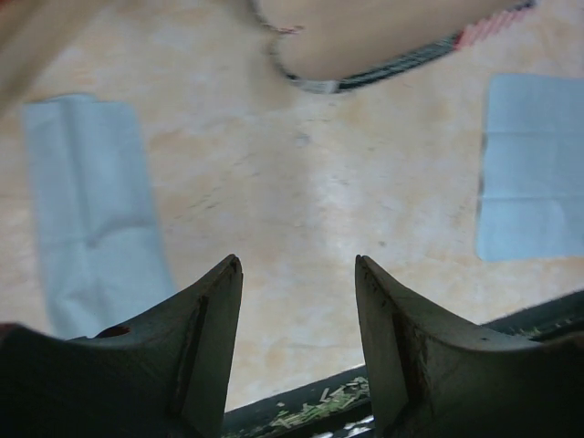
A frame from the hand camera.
What distance separates the patterned case @ (383, 37) from the camera (millimeters)?
approximately 225 mm
Between the patterned case @ (383, 37) and point (136, 189), what's the distance (millimeters)?
approximately 177 mm
From where this photo was taken, how far away is point (380, 318) (millimeters)?
approximately 103 mm
Could you estimate how much farther point (420, 151) is from the camera than point (40, 86) (millimeters)?
approximately 62 mm
Is point (103, 385) less than 67 mm away from where the picture was taken?
yes
Given point (411, 156) and point (136, 189), return the one farther from the camera.
point (411, 156)
Given 610 mm, is point (348, 307) nearer the camera than that?
yes
Could you tell me how far apart point (348, 307) and point (380, 318) really are (millimeters)?
approximately 147 mm
